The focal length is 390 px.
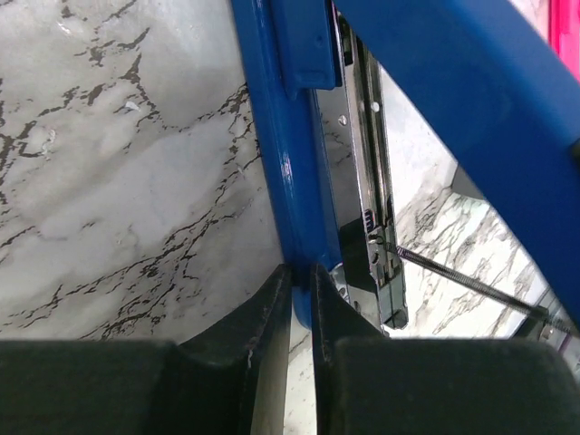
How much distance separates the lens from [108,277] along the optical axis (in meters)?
0.114

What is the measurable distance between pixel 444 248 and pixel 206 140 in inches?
6.36

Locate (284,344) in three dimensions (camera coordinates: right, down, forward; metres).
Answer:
(-0.002, 0.036, 0.112)

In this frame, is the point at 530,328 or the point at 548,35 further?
the point at 530,328

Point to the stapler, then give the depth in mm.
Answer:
[288,154], 125 mm

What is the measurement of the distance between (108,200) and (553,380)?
0.106 metres

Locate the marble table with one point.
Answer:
(69, 181)

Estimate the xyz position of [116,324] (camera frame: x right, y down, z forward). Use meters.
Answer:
(-0.051, 0.032, 0.119)

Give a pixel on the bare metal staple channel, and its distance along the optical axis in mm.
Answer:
[373, 181], 126 mm

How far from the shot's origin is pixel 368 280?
138 millimetres

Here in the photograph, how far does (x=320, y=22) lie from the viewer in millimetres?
101

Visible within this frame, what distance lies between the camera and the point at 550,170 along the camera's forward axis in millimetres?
65

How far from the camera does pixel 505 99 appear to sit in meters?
0.068

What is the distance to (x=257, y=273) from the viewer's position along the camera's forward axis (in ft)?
0.477

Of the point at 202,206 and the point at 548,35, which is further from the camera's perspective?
the point at 548,35

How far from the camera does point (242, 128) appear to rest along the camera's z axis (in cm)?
12.5

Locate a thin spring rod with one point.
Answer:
[468, 280]

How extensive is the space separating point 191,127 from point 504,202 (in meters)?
0.085

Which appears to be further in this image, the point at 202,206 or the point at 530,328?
the point at 530,328

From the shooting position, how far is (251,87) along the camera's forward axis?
0.394 ft
